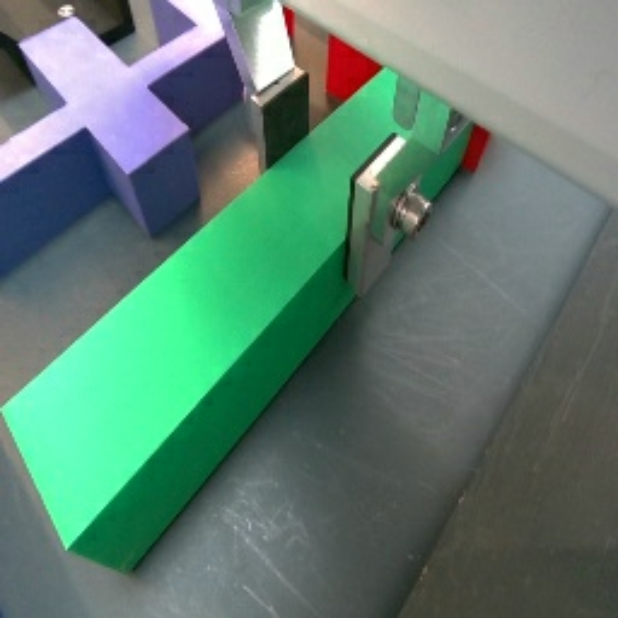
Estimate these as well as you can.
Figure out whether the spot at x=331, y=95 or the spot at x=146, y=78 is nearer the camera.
Between the spot at x=146, y=78 and the spot at x=331, y=95, the one closer to the camera is the spot at x=146, y=78.
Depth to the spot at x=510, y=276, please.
The estimated depth of the spot at x=510, y=276 from the camera is 16.8 centimeters.
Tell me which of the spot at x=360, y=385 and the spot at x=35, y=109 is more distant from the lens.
Measured from the camera, the farther of the spot at x=360, y=385 and the spot at x=35, y=109 is the spot at x=35, y=109.
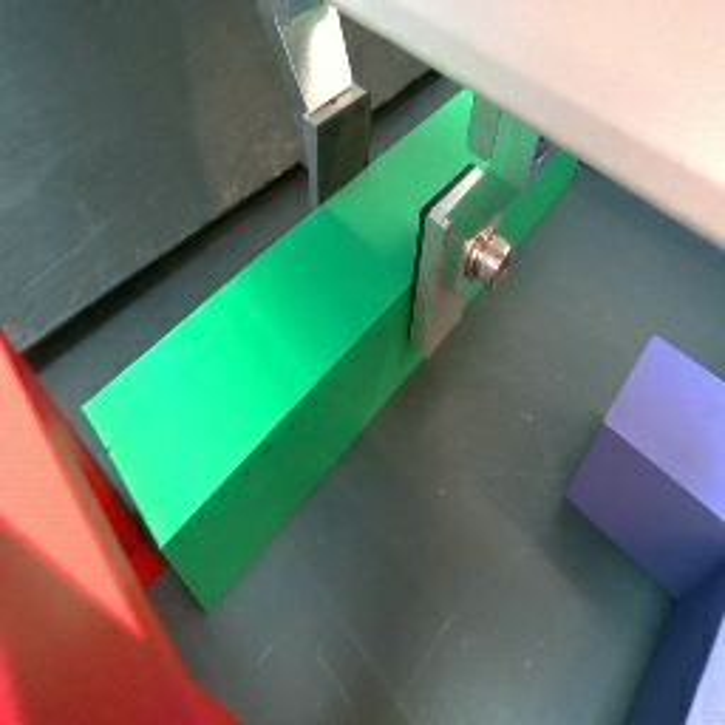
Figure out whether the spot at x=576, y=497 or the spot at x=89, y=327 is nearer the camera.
Between the spot at x=89, y=327 and the spot at x=576, y=497, the one closer to the camera is the spot at x=576, y=497.
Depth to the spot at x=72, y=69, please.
The estimated depth of the spot at x=72, y=69 from the camera is 15.6 centimeters.
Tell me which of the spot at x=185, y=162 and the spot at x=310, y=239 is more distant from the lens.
Measured from the camera, the farther of the spot at x=185, y=162 and the spot at x=310, y=239 is the spot at x=185, y=162.
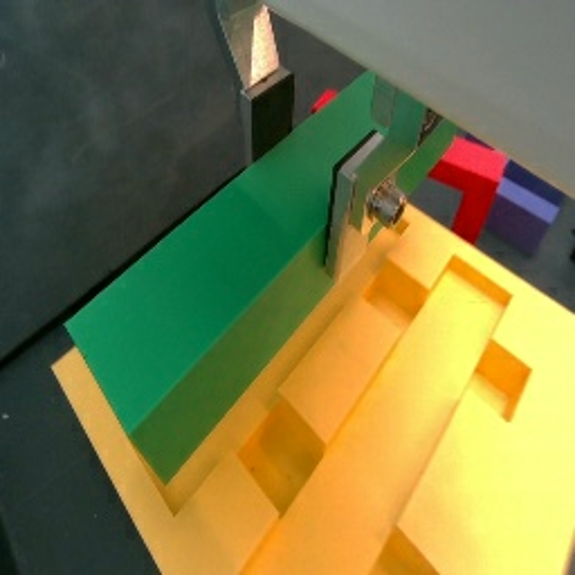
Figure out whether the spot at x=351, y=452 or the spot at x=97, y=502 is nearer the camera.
Between the spot at x=97, y=502 and the spot at x=351, y=452, the one closer to the camera is the spot at x=351, y=452.
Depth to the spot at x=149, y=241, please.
The estimated depth of the spot at x=149, y=241 from the camera is 30.9 centimeters.
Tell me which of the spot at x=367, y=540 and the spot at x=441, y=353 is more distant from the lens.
Measured from the camera, the farther of the spot at x=367, y=540 and the spot at x=441, y=353 is the spot at x=441, y=353.
